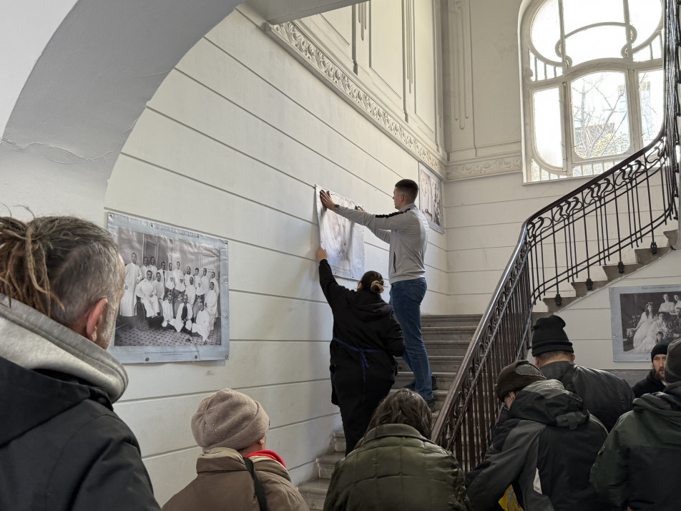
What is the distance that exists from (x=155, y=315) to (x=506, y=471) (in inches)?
77.3

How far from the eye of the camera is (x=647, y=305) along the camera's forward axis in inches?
216

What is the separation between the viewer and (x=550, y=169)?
8.71 metres

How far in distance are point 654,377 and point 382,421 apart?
92.4 inches

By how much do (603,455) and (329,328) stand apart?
9.95 feet

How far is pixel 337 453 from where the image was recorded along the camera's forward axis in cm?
481

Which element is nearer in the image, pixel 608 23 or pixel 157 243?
pixel 157 243

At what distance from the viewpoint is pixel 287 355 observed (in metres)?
4.42

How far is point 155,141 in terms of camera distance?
3.37 metres

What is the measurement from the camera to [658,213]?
7.76 meters

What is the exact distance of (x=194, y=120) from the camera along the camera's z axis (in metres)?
3.71

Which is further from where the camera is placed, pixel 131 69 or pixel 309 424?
pixel 309 424

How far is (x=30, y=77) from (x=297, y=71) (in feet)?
10.4

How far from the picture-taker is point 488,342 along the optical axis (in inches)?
159

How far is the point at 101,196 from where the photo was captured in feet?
8.10

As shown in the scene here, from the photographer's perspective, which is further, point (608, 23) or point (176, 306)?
point (608, 23)

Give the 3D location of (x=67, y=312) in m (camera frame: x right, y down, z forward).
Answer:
(-0.45, 0.09, 0.98)

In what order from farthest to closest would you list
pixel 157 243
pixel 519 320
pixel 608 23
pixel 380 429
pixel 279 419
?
pixel 608 23, pixel 519 320, pixel 279 419, pixel 157 243, pixel 380 429

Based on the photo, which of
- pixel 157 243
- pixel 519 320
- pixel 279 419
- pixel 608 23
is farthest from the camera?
pixel 608 23

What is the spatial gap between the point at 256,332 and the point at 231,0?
2.38 meters

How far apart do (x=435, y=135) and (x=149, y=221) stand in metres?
6.00

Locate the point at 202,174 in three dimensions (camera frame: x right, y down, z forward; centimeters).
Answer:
(-87, -51, 372)

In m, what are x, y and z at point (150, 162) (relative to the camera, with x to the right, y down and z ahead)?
(-1.07, -0.52, 3.33)
